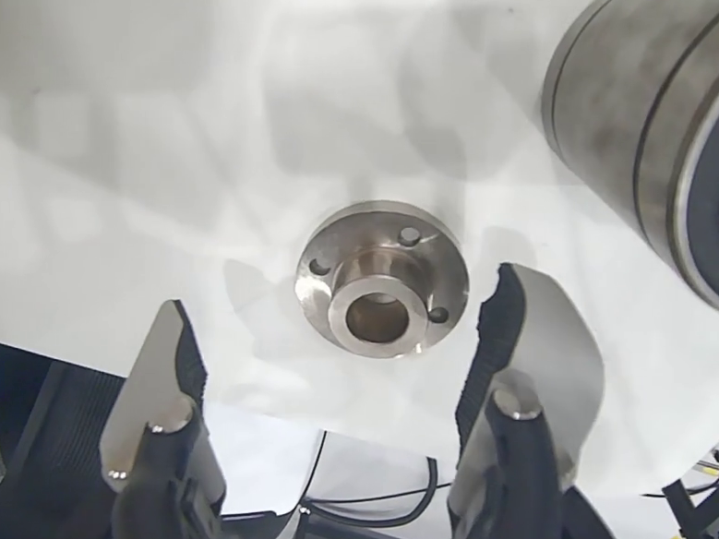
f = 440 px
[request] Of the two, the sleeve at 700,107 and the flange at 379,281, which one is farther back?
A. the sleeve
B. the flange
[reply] B.
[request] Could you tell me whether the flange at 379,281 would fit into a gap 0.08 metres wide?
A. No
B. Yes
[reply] B.
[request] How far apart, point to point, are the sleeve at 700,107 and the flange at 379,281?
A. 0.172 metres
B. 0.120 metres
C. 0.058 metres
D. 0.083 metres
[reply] D.
